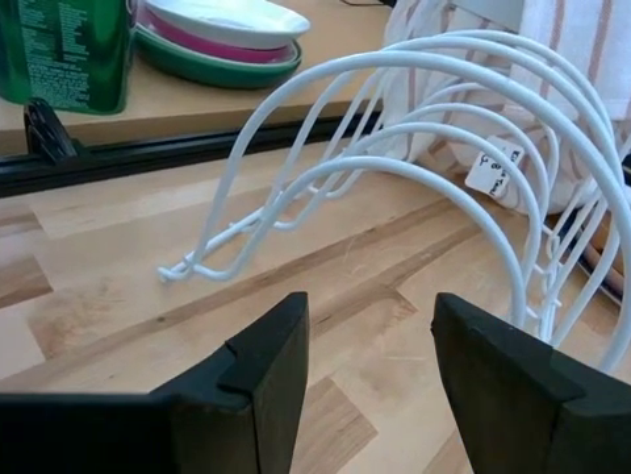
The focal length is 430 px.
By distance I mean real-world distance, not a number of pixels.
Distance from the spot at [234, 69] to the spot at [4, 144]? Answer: approx. 266 mm
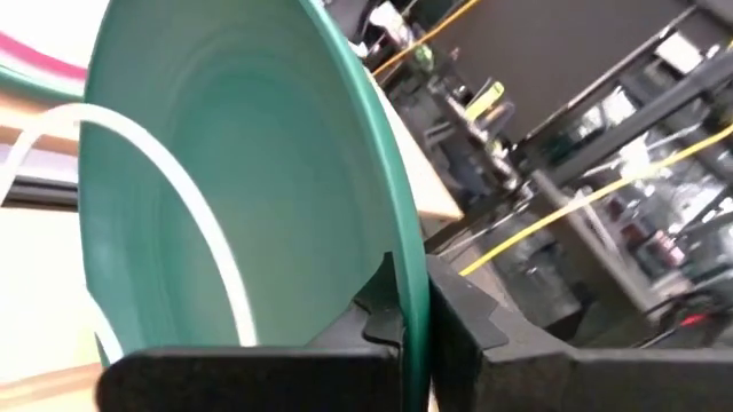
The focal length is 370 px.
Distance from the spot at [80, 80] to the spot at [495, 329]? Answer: approx. 487 mm
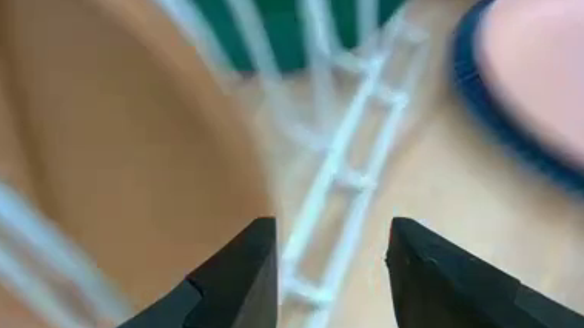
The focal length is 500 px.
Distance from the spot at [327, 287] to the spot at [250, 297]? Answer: approx. 173 mm
